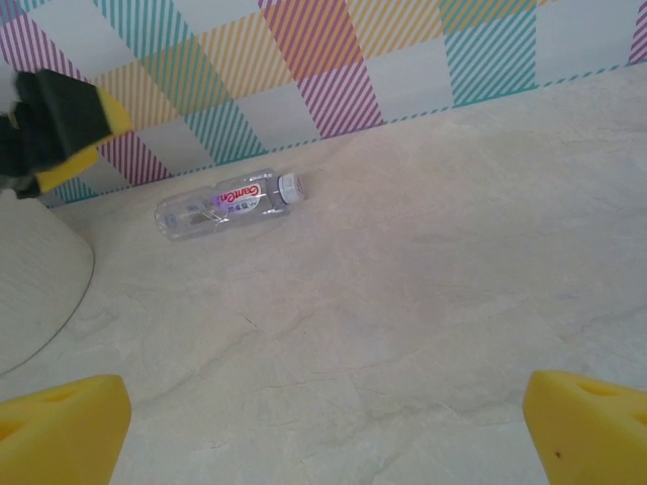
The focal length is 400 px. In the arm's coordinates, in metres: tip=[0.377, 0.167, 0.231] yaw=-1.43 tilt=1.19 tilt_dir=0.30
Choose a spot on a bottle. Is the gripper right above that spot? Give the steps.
Bottle: at (228, 205)
Where the gripper would land: below the picture
Gap right in the picture: about -0.172 m
Gap up in the picture: about 0.280 m
Picture right, in the arm's axes = (cos(yaw), sin(yaw)) = (cos(-1.43), sin(-1.43)) = (0.140, -0.990)
Picture up, in the arm's axes = (-sin(yaw), cos(yaw)) = (0.990, 0.140)
Move = gap right * picture right + gap up * picture up = -0.172 * (0.140, -0.990) + 0.280 * (0.990, 0.140) = (0.253, 0.209) m
New position = tip + move = (0.377, 0.167) + (0.253, 0.209) = (0.630, 0.376) m
Length of the move = sqrt(0.253^2 + 0.209^2) = 0.328 m
Lined up (within 0.02 m)? 0.328 >= 0.02, so no
